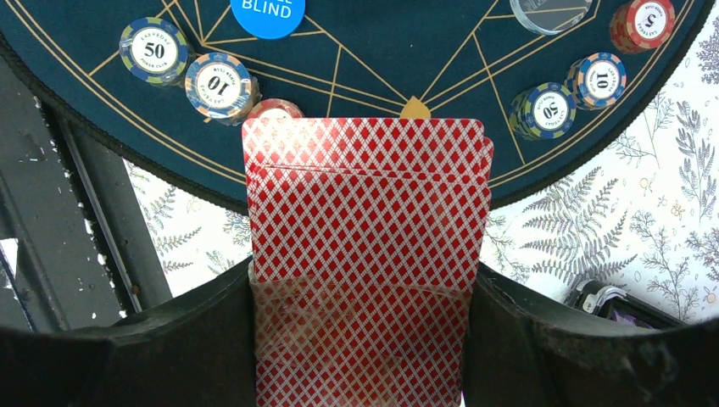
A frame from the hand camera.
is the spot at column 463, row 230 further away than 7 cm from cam Yep.
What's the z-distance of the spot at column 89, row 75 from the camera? 24.0 cm.
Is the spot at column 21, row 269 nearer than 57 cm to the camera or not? Yep.
